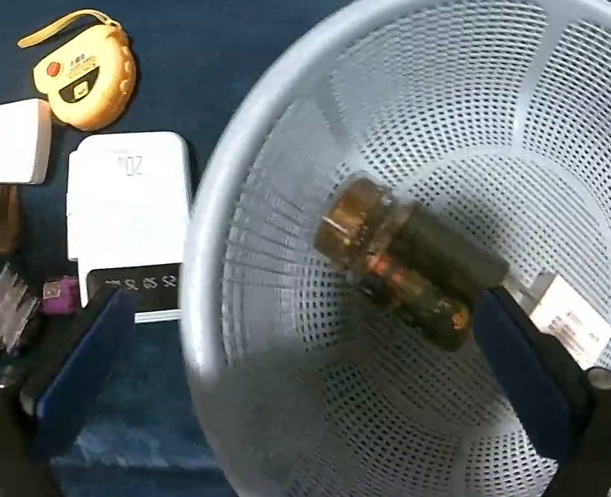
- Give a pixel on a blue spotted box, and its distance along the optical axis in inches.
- I'd need a view that shows the blue spotted box, and this one doesn't.
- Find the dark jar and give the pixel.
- [403, 272]
